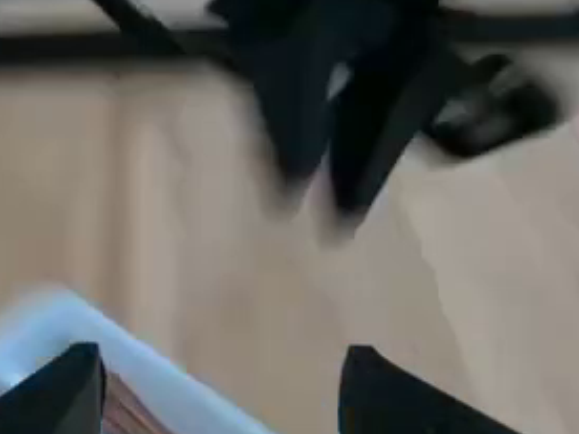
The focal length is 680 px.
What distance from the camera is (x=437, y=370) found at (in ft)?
1.606

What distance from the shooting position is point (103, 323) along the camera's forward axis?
1.385ft

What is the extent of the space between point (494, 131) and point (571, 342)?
291mm

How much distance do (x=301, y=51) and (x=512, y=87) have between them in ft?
0.323

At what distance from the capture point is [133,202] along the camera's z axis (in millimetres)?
574

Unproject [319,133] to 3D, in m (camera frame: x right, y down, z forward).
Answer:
(0.008, -0.025, 0.210)

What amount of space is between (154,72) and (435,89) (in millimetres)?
523

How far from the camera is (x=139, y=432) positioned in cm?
41.4

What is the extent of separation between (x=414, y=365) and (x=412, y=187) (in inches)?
7.38

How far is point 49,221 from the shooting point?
547mm

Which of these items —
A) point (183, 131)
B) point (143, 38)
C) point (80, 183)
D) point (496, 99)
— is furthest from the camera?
point (143, 38)

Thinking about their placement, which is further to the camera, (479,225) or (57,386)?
(479,225)

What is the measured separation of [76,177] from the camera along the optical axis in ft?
1.931

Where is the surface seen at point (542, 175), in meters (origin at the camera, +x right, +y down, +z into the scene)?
(0.217, -0.036, 0.654)

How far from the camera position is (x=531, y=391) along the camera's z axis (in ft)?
1.598

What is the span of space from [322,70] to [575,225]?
0.456m

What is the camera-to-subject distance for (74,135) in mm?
629

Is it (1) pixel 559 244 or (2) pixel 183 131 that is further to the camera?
(2) pixel 183 131

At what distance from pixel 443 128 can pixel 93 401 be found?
0.741 ft

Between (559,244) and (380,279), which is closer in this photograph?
(380,279)

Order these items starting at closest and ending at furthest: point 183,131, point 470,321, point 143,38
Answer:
point 470,321, point 183,131, point 143,38

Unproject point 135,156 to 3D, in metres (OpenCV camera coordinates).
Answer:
(-0.144, -0.057, 0.618)

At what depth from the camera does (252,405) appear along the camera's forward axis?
0.449m
